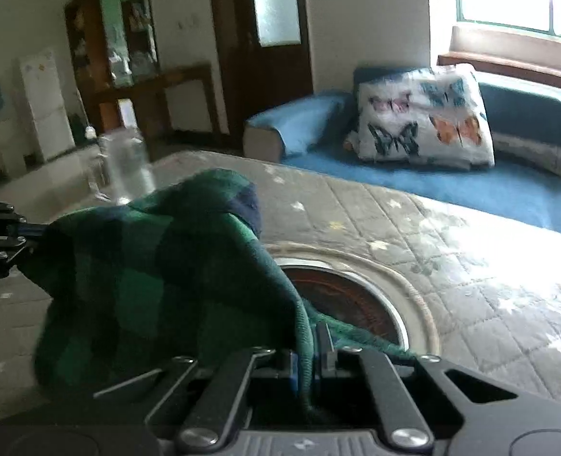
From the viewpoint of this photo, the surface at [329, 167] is 1.49 metres away.
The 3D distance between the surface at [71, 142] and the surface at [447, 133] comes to 4.48 metres.
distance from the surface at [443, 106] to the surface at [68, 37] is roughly 5.01 metres
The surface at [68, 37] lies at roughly 3.90 metres from the camera.
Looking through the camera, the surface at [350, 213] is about 0.51 metres away.
